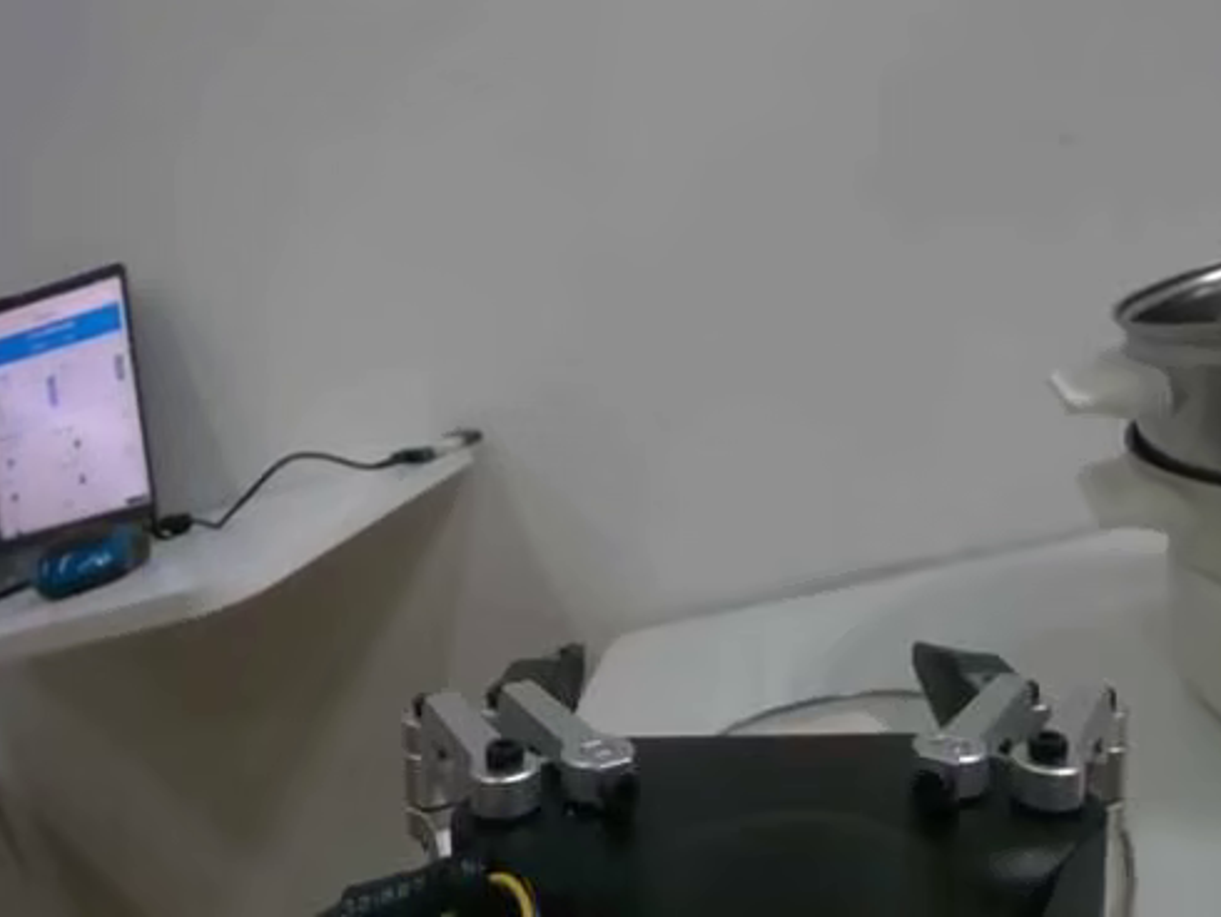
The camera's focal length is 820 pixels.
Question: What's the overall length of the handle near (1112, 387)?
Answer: about 63mm

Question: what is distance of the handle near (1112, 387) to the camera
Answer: about 400mm

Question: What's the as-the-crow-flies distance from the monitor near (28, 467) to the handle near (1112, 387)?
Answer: about 918mm

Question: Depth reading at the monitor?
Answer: about 765mm

